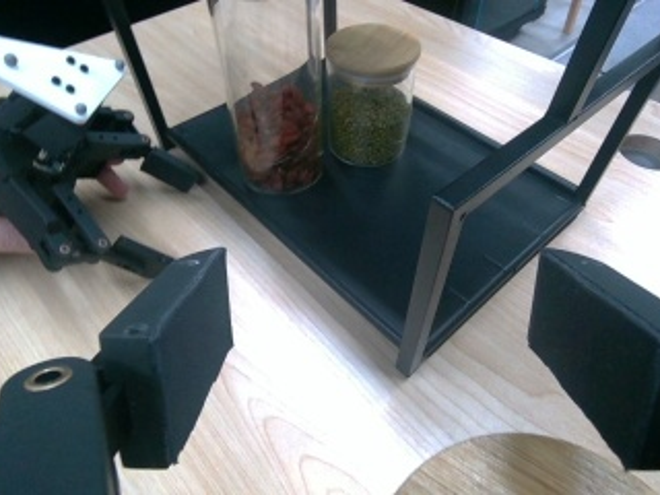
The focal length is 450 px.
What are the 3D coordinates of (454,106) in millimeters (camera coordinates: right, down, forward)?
(123, -139, 437)

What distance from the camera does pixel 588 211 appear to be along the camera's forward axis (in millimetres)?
344

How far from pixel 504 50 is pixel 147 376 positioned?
1.807 feet

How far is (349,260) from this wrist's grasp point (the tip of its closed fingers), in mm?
188

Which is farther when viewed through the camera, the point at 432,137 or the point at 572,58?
the point at 432,137

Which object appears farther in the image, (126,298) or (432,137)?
(432,137)

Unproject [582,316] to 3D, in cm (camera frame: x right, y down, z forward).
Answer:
(4.6, 1.3, 8.0)

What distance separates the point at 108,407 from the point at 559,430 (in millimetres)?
251

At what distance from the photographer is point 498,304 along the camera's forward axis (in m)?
0.293

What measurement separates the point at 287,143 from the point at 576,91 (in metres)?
0.183

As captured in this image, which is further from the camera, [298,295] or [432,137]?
[432,137]

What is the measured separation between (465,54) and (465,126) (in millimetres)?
168

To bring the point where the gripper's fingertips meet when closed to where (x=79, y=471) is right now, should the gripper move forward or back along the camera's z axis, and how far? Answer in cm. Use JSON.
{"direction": "back", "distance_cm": 6.4}

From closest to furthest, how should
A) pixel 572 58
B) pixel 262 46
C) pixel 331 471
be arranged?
pixel 572 58
pixel 331 471
pixel 262 46

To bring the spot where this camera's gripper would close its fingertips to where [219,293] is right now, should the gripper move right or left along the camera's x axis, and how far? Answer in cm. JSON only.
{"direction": "left", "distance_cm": 3.5}

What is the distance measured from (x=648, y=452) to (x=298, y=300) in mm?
243

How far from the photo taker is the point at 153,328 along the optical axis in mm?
67

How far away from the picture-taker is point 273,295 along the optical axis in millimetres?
302

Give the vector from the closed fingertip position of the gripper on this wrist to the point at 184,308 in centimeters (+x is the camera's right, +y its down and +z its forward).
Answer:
(-3.7, 0.4, -3.6)

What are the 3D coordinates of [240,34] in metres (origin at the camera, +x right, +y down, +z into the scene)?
(-0.050, -0.120, 0.252)

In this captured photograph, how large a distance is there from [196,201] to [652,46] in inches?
12.34

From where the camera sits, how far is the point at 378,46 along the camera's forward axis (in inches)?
12.27

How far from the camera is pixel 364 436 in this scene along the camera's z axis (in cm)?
24.3

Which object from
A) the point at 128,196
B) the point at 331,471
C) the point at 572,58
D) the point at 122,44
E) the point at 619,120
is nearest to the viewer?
the point at 572,58

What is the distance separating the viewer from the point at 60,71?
9.44 inches

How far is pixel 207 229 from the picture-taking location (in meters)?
0.342

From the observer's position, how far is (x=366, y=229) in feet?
1.042
